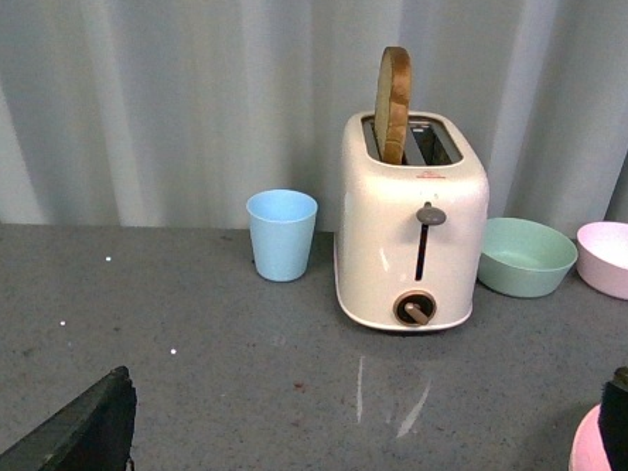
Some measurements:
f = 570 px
Input: How wide should I open the fingers to get around the light blue cup seen at (282,255)? Answer in centimetres. Roughly is fine.
Output: The width across the light blue cup seen at (282,255) works out to 7 centimeters.
Input: How big is the light blue cup seen at (282,255) along its longest side? Answer in centimetres. Roughly is fine.
Output: The overall length of the light blue cup seen at (282,255) works out to 11 centimeters.
